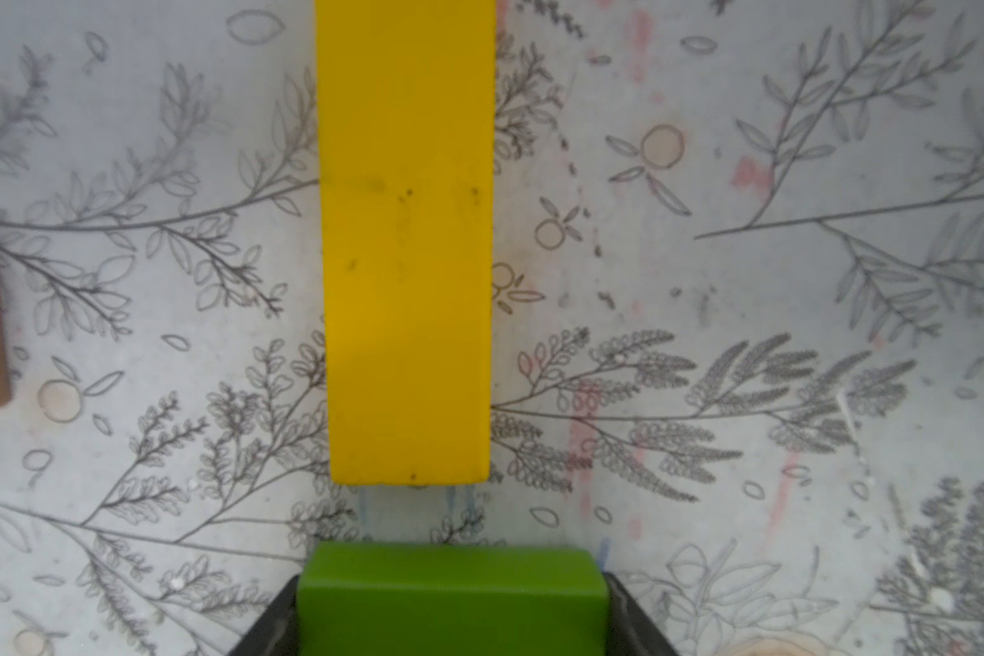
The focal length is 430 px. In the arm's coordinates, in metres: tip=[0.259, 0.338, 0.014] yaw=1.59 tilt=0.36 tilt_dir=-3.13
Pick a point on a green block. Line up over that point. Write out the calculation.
Green block: pixel (453, 639)
Where the gripper would land: (453, 597)
Error right in the image ≈ 0.000 m
Error up in the image ≈ 0.002 m
Image right, in the arm's axes = (cos(yaw), sin(yaw)) = (cos(1.59), sin(1.59)) = (-0.019, 1.000)
Image up, in the arm's axes = (-sin(yaw), cos(yaw)) = (-1.000, -0.019)
Move = error right · image right + error up · image up = 0.000 · (-0.019, 1.000) + 0.002 · (-1.000, -0.019) = (-0.002, 0.000) m
Target = tip + move = (0.259, 0.338) + (-0.002, 0.000) = (0.257, 0.338) m
Length of the move = √((-0.002)² + 0.000²) = 0.002 m
Lined up to begin with (within 0.02 m)? 0.002 < 0.02, so yes
